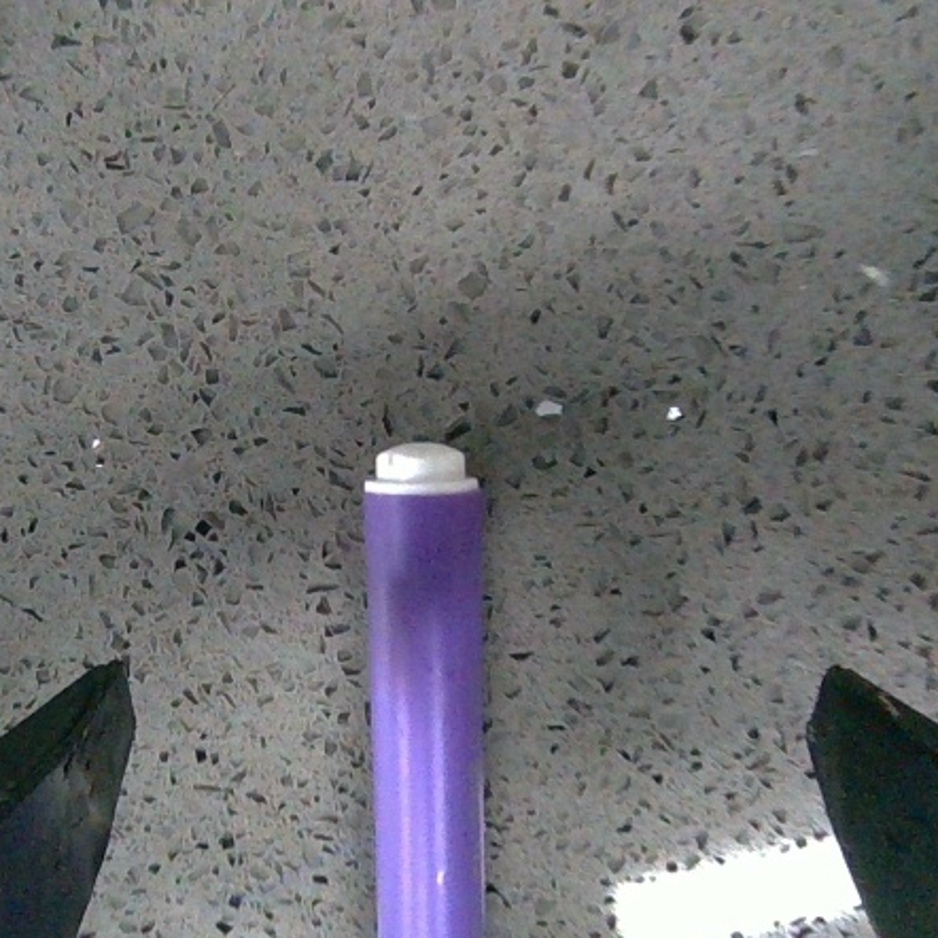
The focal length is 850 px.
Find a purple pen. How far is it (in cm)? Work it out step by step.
Pixel: (423, 508)
Endpoints: (373, 731), (481, 730)
Apparent span = sqrt((481 - 373)**2 + (731 - 730)**2) = 108 px
Physical span ~ 1.5 cm
Distance from the camera = focal length * physical span / apparent span = 850 * 1.5 / 108 = 11.8 cm
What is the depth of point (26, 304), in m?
0.12
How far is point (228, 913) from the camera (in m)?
0.13
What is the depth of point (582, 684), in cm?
12.2
